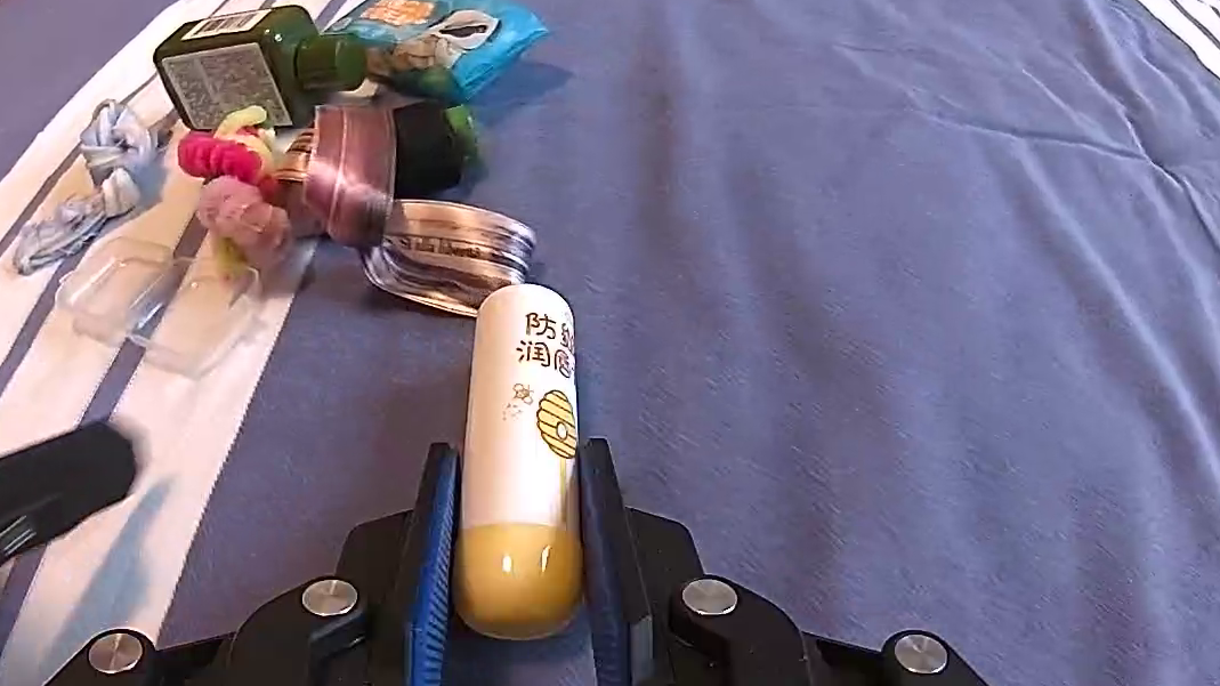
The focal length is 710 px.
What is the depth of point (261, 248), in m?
0.176
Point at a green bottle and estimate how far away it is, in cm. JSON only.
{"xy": [267, 57], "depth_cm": 21.5}
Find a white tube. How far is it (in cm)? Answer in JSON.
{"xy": [520, 525], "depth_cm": 10.0}
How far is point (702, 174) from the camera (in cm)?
18.6
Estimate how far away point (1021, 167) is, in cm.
17.9
